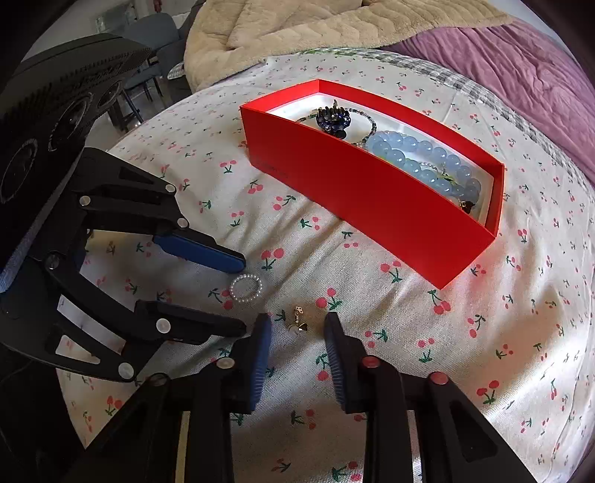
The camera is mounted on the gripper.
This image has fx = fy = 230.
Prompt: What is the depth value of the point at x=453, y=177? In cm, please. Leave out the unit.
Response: 11.6

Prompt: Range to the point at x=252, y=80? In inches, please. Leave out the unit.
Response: 13.9

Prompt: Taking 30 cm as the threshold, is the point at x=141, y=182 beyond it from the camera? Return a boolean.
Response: false

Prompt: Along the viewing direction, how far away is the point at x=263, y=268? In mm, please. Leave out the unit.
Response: 134

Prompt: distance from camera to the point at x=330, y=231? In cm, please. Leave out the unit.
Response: 14.3

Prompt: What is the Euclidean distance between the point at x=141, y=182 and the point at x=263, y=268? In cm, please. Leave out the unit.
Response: 9.5

